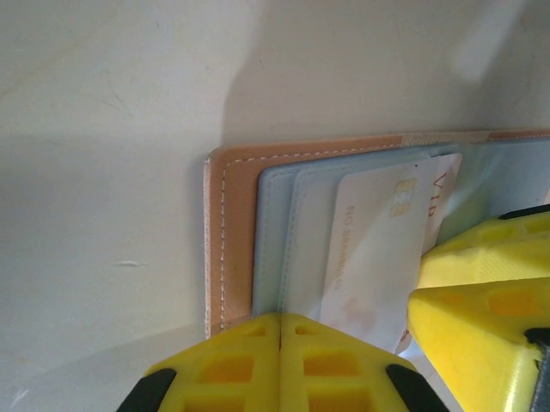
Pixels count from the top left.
**Question:** Up-down offset from the TCP line to the tan card holder at <229, 241>, per the wrist camera?
(A) 1.2 in down (B) 1.2 in up
**Answer:** B

**Question:** depth of the tan card holder at <229, 241>
(A) 3.1 in (B) 0.7 in (C) 1.5 in
**Answer:** A

**Question:** From the jaws, how far left or right is the tan card holder at <229, 241>?
**Answer:** 0.5 in to the left

